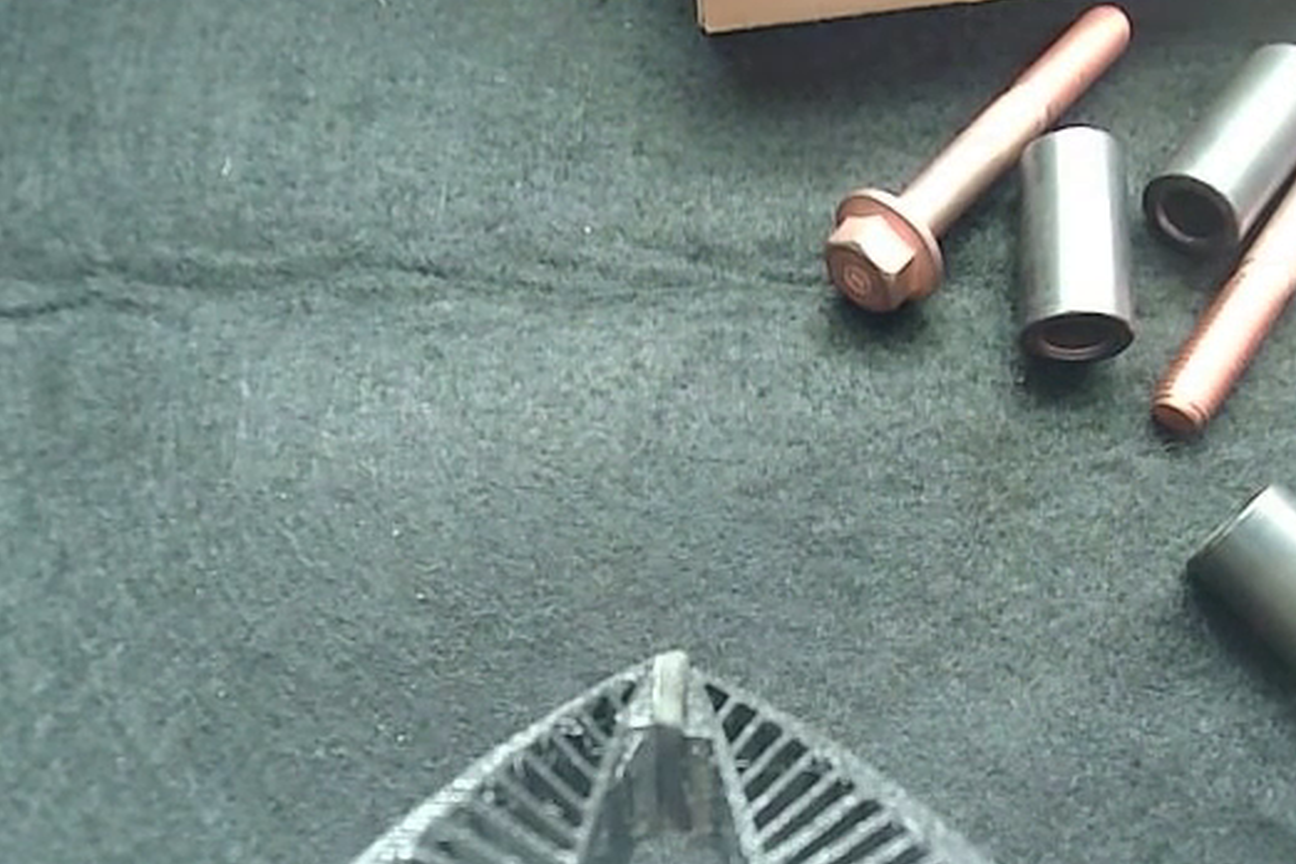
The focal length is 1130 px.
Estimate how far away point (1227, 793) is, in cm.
15.7
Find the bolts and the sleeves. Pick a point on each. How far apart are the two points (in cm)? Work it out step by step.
Bolts: at (991, 142), depth ~ 17.8 cm
Sleeves: at (1073, 244), depth ~ 16.8 cm
Gap in the image plane ~ 2.1 cm
Depth gap = 17.8 - 16.8 = 1.0 cm
Straight-line distance = sqrt(gap in the image plane**2 + depth gap**2) = sqrt(2.1**2 + 1.0**2) = 2.3 cm
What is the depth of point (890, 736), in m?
0.156
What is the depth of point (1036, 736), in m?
0.158
